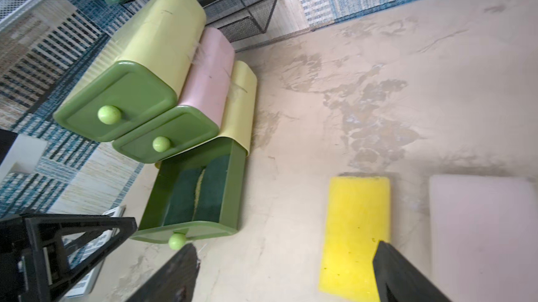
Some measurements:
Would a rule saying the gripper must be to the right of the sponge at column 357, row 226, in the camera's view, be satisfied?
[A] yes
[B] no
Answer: [B]
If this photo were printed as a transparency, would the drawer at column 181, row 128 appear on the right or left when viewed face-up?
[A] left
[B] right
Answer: [A]
